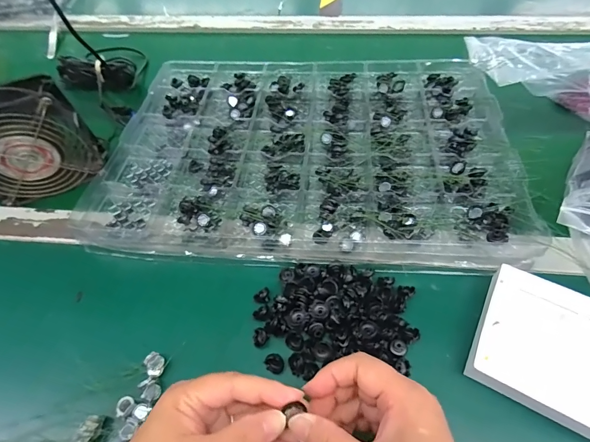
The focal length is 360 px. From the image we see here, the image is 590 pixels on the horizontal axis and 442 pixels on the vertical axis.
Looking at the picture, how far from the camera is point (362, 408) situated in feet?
0.782

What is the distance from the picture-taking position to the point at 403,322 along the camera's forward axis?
298 mm

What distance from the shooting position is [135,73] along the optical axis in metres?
0.557

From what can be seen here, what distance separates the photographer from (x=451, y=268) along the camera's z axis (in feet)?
1.069

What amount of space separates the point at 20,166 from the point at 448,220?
456mm

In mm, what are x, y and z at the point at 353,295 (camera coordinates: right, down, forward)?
(51, 65, 311)

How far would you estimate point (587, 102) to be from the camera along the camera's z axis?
1.436ft

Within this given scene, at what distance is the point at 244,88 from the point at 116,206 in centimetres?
23.0

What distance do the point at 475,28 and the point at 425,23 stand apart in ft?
0.270

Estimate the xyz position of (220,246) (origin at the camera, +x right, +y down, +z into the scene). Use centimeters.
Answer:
(-7.3, 2.5, 36.0)

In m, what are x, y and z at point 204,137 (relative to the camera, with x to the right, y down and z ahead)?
(-0.111, -0.103, 0.446)

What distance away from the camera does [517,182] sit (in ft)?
1.129

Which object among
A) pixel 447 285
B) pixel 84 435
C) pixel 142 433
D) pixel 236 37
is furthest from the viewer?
pixel 236 37

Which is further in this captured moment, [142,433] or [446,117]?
[446,117]

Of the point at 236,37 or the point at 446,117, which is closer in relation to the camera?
the point at 446,117

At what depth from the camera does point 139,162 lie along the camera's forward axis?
0.425 metres

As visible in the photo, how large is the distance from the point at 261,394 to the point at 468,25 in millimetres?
649

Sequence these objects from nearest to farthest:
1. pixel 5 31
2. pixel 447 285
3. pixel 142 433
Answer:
pixel 142 433
pixel 447 285
pixel 5 31

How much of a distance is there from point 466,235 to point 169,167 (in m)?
0.330

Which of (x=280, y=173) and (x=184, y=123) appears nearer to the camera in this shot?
(x=280, y=173)

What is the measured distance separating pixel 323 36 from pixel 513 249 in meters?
0.482

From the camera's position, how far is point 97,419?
0.909 ft

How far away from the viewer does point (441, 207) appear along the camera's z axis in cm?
35.1
